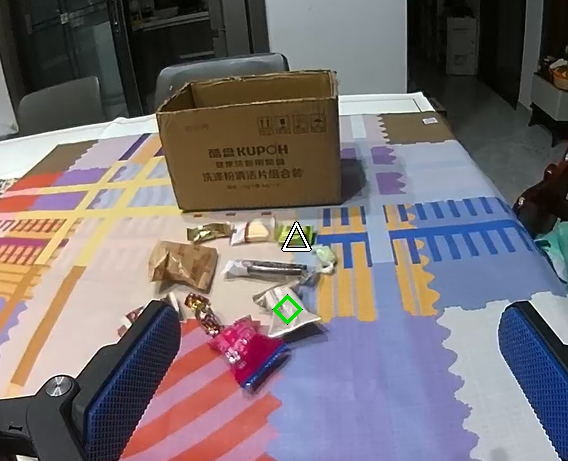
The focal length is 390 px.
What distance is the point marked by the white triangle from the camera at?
Close to 46.1 centimeters.
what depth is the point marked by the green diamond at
35.1 centimeters, roughly.
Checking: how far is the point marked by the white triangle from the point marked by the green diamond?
Close to 12.8 centimeters.
